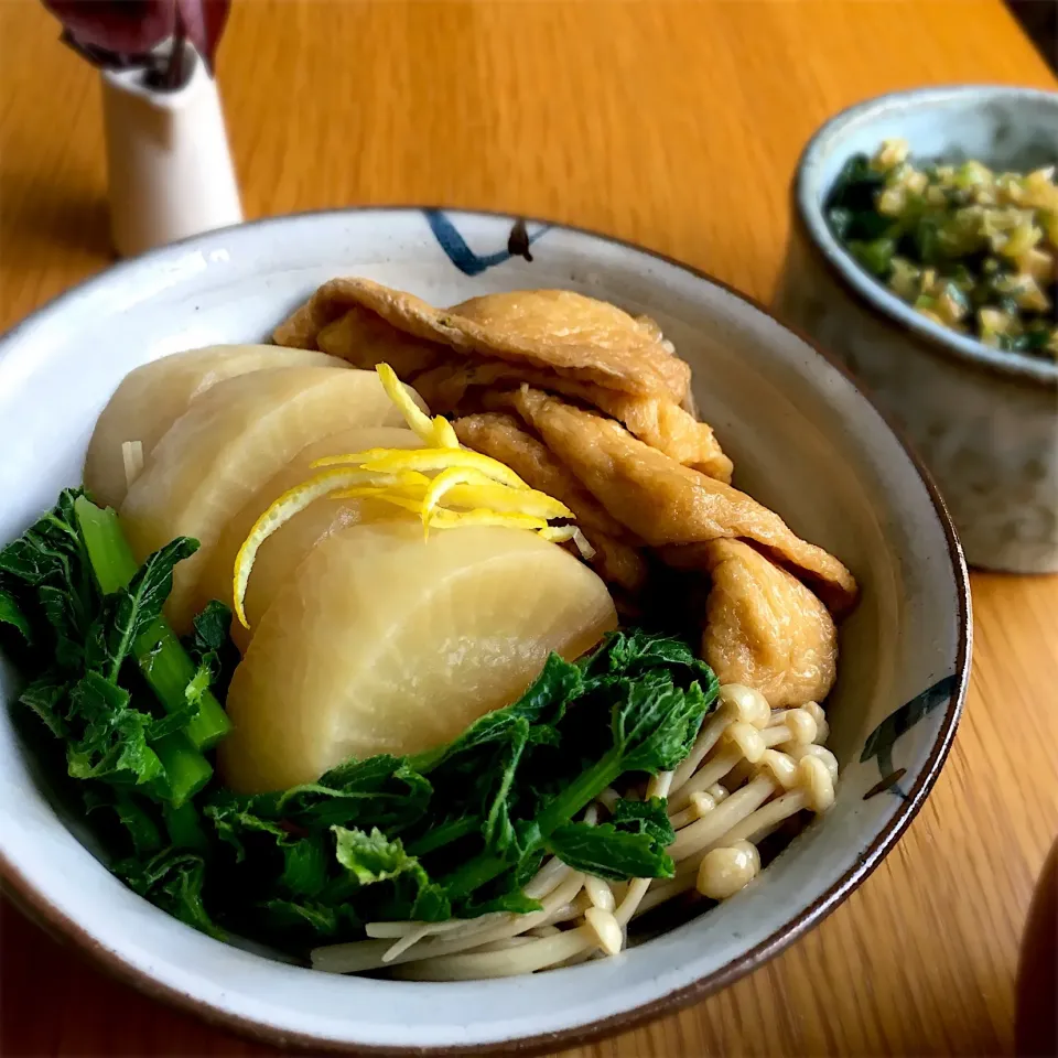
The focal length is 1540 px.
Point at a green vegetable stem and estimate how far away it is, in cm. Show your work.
Location: (155, 635)
Edges: (78, 498), (213, 745)
Span in the image = sqrt((213 - 78)^2 + (745 - 498)^2) = 281 px
Actual span ≈ 4.8 cm
Depth = focal length * actual span / span in the image = 1540 * 4.8 / 281 = 26.3 cm
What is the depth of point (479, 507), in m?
0.27
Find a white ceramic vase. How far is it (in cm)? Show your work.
Location: (166, 160)
Edges: (171, 241), (189, 50)
Span in the image = sqrt((189 - 171)^2 + (241 - 50)^2) = 192 px
Actual span ≈ 4.8 cm
Depth = focal length * actual span / span in the image = 1540 * 4.8 / 192 = 38.5 cm
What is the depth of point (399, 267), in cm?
34.7
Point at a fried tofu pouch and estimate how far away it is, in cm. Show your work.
Location: (515, 355)
Edges: (303, 305), (710, 428)
Span in the image = sqrt((710 - 303)^2 + (428 - 305)^2) = 425 px
Actual span ≈ 8.7 cm
Depth = focal length * actual span / span in the image = 1540 * 8.7 / 425 = 31.5 cm
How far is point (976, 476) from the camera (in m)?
0.33
